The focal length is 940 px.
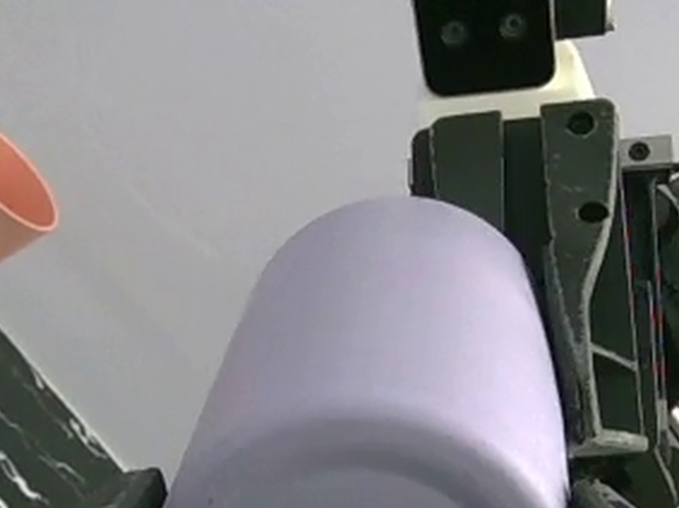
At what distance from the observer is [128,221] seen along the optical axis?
2.596 feet

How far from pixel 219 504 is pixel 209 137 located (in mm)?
677

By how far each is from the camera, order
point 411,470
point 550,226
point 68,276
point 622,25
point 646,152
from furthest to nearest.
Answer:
point 68,276
point 622,25
point 646,152
point 550,226
point 411,470

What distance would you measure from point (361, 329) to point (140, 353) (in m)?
0.702

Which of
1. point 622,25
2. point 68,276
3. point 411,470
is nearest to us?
point 411,470

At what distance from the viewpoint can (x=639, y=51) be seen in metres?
0.749

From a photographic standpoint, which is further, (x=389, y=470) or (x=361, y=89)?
(x=361, y=89)

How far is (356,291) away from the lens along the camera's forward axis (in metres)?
0.150

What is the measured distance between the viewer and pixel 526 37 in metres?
0.297

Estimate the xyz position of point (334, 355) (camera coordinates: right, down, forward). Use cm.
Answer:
(-0.1, 1.4, 12.7)

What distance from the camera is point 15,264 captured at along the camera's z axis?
801mm

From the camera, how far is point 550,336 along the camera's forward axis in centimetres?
21.2

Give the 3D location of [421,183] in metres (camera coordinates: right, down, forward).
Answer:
(0.024, -0.020, 0.276)

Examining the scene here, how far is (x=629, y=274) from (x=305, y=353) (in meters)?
0.159

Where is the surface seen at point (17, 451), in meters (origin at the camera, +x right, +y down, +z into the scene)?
(-0.220, 0.136, 0.639)

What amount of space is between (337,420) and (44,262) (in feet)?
2.392

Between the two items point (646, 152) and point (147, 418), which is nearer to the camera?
point (646, 152)

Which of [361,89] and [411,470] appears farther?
[361,89]

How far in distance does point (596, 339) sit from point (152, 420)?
0.624 metres

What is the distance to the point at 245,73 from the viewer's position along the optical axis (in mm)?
767

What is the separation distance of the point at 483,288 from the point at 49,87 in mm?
678

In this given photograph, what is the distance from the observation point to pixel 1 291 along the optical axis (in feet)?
2.529

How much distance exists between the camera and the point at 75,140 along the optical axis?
0.782 metres
